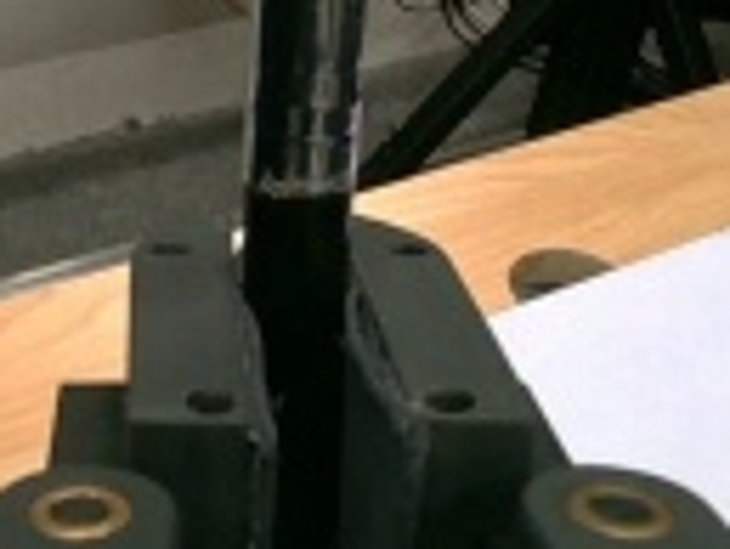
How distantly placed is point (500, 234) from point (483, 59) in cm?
104.3

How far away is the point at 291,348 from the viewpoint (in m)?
0.09

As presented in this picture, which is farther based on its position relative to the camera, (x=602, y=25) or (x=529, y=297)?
(x=602, y=25)

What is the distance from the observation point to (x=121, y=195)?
1.44 meters

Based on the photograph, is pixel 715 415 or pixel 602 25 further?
pixel 602 25

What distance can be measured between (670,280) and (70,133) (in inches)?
46.42

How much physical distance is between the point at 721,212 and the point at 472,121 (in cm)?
123.5

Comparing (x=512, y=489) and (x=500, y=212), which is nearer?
(x=512, y=489)

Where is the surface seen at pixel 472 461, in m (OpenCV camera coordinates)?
(0.006, 0.012, 0.080)

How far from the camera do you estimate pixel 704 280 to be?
0.46m

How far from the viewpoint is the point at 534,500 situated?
0.07m

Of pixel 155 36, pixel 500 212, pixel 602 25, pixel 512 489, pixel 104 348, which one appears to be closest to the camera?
pixel 512 489

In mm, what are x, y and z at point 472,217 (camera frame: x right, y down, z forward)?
(40, -23, 501)

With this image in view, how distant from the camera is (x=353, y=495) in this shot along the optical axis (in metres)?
0.09

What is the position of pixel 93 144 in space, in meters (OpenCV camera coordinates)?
(-0.344, -0.164, 1.514)

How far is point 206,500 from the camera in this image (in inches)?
3.07

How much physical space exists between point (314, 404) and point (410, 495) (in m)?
0.02

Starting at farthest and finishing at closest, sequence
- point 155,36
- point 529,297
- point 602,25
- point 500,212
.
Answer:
point 155,36, point 602,25, point 500,212, point 529,297

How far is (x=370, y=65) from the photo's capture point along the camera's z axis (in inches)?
71.23

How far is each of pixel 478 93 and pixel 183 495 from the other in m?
1.45

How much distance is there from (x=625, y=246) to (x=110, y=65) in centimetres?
127.3

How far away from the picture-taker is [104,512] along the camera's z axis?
71 millimetres

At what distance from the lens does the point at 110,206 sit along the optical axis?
4.662 ft
